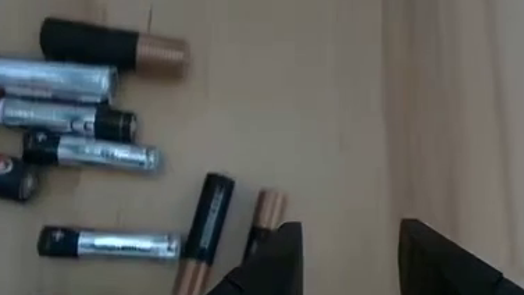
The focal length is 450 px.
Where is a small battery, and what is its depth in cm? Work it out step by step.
Location: (64, 242)
Opposite edges: (38, 240), (181, 246)
Apparent span = √((181 − 38)² + (246 − 240)²) = 143 px
Actual span ≈ 4.3 cm
Depth = focal length × actual span ÷ apparent span = 450 × 4.3 ÷ 143 = 13.5 cm
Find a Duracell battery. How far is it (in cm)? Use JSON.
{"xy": [200, 246], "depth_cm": 14.6}
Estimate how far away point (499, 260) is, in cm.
17.1
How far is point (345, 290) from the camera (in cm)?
15.9
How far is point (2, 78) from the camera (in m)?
0.145
